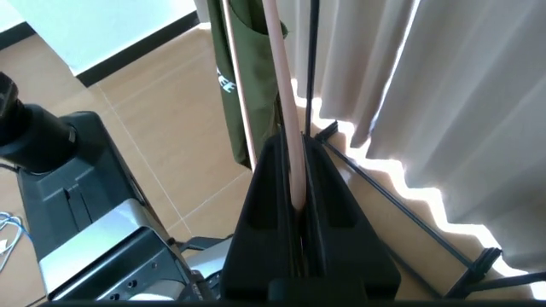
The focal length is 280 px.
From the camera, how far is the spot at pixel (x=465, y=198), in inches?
Close to 34.8 inches.

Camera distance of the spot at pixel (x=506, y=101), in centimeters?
I'd estimate 60.0 centimeters.

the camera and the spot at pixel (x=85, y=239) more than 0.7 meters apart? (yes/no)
No.

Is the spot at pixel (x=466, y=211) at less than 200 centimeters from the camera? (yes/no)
Yes.

